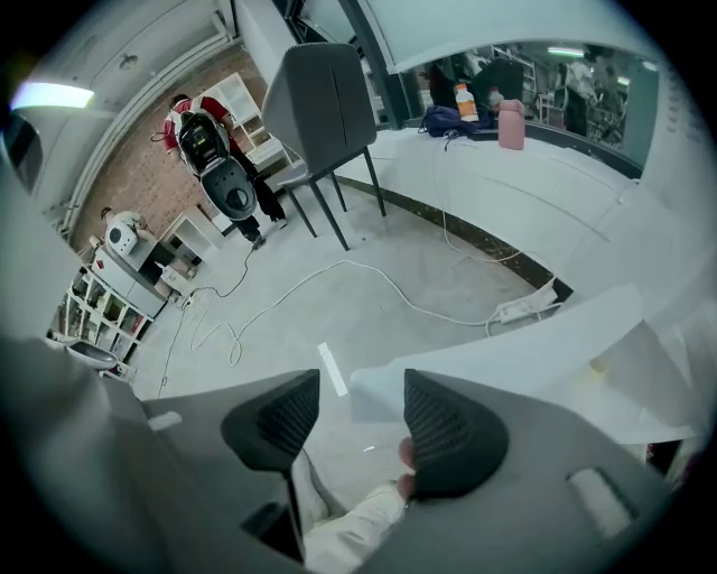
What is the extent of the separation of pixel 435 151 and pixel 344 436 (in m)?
0.98

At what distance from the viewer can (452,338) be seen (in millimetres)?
456

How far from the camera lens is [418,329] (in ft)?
1.68

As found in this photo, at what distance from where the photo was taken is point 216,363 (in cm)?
72.0

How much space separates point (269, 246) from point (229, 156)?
0.77m

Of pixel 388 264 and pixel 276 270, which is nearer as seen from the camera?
pixel 388 264

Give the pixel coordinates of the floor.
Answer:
(426, 280)

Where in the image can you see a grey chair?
(324, 112)

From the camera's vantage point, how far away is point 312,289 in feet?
2.62

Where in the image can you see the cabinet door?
[527,338]

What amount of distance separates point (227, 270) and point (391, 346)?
1.65 meters

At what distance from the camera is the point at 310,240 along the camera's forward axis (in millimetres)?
1113

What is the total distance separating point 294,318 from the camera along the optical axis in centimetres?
72.4

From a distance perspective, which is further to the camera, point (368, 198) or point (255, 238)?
point (255, 238)

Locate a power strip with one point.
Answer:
[527,306]

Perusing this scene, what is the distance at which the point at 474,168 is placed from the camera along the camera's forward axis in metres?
0.41

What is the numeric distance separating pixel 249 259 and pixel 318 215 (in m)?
0.72

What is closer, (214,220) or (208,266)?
(208,266)

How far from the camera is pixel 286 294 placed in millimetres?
849

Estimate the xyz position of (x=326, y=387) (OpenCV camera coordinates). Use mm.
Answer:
(-98, 326, 494)

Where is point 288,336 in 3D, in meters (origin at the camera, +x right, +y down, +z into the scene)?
(-0.291, 0.214, 0.673)
